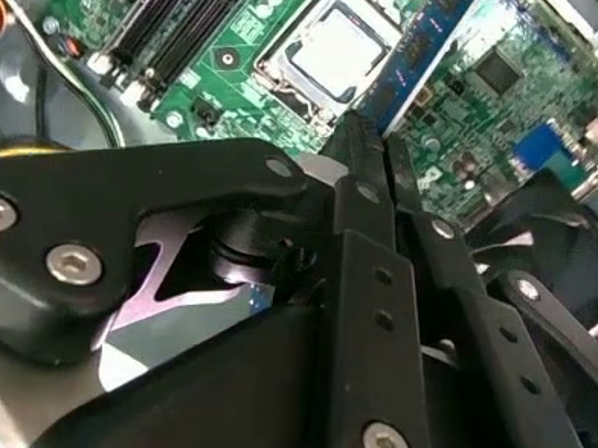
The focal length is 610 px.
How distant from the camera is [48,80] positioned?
0.31 m

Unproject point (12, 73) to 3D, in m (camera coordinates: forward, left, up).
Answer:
(0.312, 0.147, 0.078)

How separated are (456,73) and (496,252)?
91mm

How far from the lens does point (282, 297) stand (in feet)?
0.38

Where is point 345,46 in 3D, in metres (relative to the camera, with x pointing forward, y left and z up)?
(0.284, -0.022, 0.085)

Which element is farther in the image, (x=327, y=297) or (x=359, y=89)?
(x=359, y=89)

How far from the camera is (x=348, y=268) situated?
0.303 ft

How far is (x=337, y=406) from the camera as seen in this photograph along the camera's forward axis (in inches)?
2.68

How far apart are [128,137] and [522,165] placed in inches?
8.30

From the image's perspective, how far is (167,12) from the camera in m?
0.28

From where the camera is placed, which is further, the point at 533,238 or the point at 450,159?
the point at 450,159

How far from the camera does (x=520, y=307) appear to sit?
0.12 meters

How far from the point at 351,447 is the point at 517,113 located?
27.5 cm

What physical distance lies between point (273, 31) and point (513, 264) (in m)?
0.15

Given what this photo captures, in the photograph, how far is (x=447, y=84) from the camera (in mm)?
297

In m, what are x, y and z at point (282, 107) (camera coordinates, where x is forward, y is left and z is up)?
(0.306, 0.008, 0.060)

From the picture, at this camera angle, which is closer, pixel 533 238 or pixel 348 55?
pixel 533 238

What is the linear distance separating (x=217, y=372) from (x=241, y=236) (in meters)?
0.04

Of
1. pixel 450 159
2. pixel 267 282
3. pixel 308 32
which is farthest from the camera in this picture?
pixel 450 159

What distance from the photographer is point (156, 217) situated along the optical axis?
9.4 cm

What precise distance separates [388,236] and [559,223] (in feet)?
0.52

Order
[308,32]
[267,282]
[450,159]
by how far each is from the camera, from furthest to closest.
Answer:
[450,159] > [308,32] > [267,282]

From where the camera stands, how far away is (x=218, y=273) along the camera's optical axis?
0.11 meters
